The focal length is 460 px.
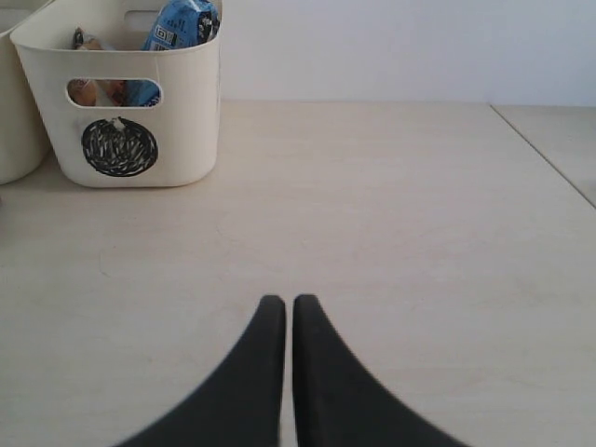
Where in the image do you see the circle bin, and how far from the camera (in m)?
(140,121), 0.418 m

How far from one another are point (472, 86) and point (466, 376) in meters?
0.483

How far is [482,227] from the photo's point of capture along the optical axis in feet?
1.463

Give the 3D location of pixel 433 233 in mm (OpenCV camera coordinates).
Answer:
(130, 28, 436)

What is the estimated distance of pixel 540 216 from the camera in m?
0.466

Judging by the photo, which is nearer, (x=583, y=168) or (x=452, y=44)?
(x=583, y=168)

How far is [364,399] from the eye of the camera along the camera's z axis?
0.072 metres

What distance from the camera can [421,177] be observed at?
0.517 m

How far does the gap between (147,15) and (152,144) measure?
0.791ft

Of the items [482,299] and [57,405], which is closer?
[57,405]

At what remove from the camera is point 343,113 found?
25.54 inches

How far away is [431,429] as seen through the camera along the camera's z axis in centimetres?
6.4

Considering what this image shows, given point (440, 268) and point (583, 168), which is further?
point (583, 168)

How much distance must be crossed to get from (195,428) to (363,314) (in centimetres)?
30.1

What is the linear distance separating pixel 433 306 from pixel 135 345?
0.733ft

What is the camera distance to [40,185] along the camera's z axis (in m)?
0.472

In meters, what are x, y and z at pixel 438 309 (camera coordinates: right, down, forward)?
(0.110, 0.082, 0.359)

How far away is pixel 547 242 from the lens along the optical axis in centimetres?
43.2
